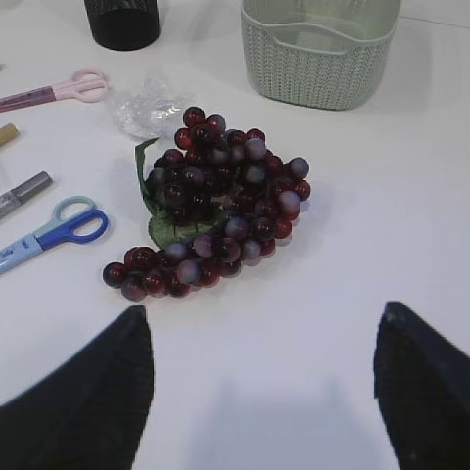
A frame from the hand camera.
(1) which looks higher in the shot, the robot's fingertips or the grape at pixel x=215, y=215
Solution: the grape at pixel x=215, y=215
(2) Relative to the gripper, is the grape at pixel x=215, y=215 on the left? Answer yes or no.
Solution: yes
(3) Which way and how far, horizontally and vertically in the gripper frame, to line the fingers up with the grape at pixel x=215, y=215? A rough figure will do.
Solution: left by 0.03 m and down by 0.09 m
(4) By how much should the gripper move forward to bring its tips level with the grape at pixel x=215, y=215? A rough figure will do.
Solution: approx. 0.26 m
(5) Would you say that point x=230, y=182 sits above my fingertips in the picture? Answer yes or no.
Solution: yes
